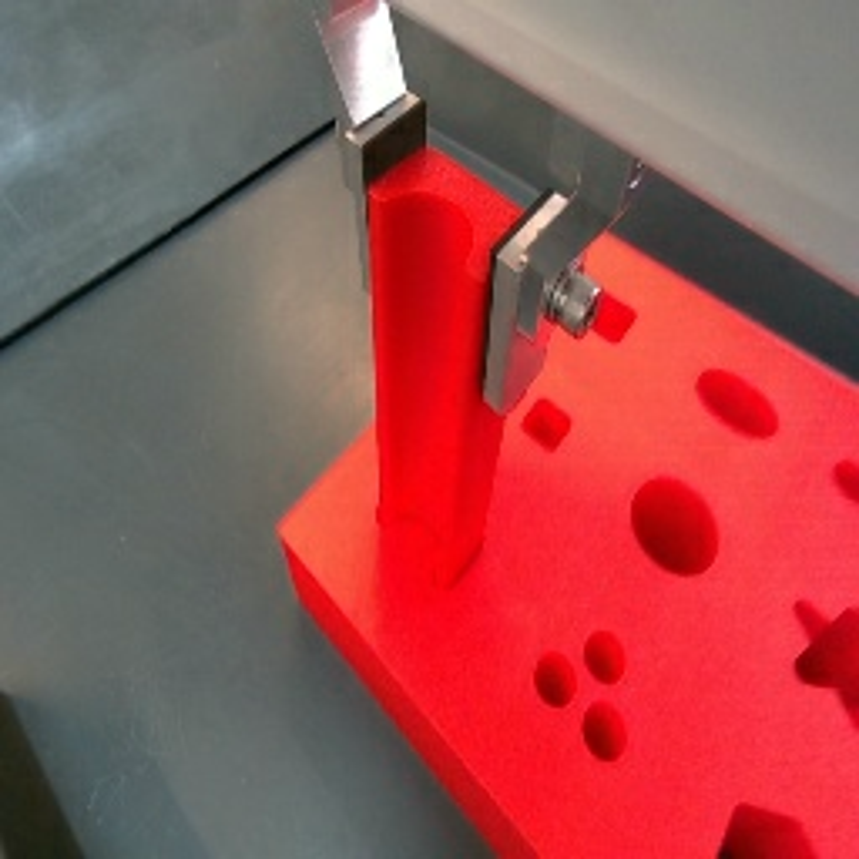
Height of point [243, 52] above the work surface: 2 inches
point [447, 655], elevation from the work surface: 2 inches
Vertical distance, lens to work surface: 9 inches
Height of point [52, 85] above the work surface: 3 inches
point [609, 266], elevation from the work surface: 2 inches
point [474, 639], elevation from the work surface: 2 inches
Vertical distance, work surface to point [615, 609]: 2 inches
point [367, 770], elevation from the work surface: 0 inches
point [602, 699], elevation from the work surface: 2 inches
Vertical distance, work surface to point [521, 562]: 2 inches
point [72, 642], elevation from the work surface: 0 inches
